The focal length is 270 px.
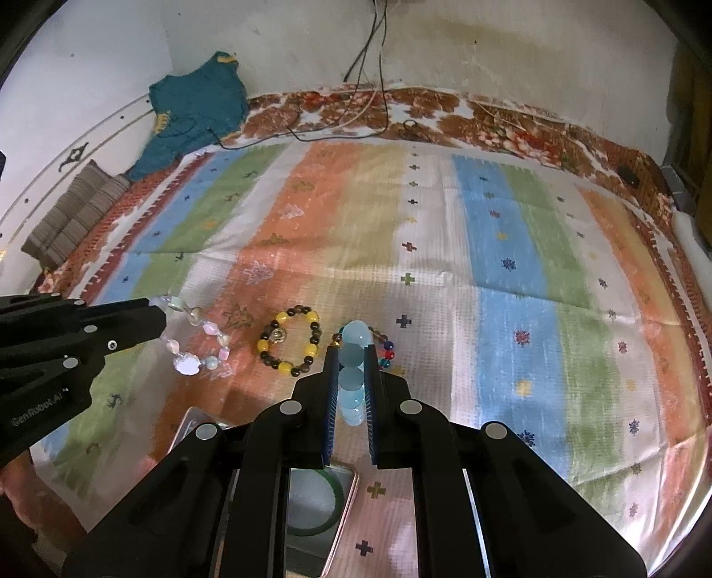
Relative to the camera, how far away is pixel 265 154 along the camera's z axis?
22.31 inches

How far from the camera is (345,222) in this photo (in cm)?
39.7

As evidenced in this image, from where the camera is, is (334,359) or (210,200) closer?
(334,359)

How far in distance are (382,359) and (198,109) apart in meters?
0.98

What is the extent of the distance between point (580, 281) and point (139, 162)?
3.794ft

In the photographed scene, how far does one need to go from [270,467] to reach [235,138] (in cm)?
86.3

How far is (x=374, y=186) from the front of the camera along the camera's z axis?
451 millimetres

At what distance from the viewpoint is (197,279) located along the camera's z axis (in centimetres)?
33.7

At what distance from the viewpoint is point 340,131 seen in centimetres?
61.8

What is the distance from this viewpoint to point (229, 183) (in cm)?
49.7

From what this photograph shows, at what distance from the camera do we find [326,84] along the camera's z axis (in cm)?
77.1

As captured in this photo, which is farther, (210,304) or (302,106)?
(302,106)

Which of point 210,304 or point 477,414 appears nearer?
point 477,414

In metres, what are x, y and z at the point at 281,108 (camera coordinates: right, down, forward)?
(-0.242, -0.601, 0.735)

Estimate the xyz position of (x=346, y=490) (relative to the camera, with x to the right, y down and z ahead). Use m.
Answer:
(-0.007, 0.167, 0.184)

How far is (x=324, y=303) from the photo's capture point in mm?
314

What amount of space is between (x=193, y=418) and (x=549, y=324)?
1.264ft
